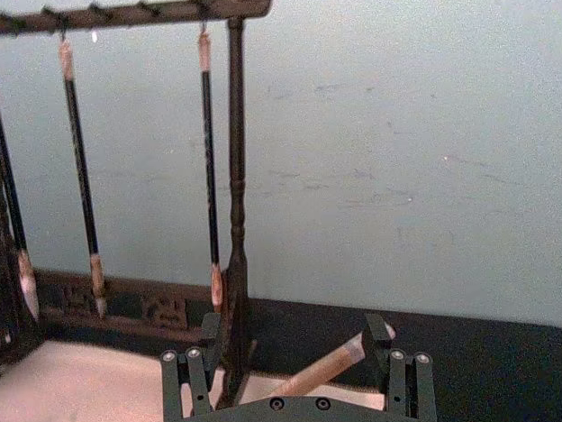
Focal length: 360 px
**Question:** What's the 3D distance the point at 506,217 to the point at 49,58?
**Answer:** about 629 mm

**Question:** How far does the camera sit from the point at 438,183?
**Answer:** about 428 mm

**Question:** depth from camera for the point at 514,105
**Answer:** about 390 mm

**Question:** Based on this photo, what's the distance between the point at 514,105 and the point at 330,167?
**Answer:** about 213 mm

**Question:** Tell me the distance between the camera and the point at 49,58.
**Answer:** about 478 mm

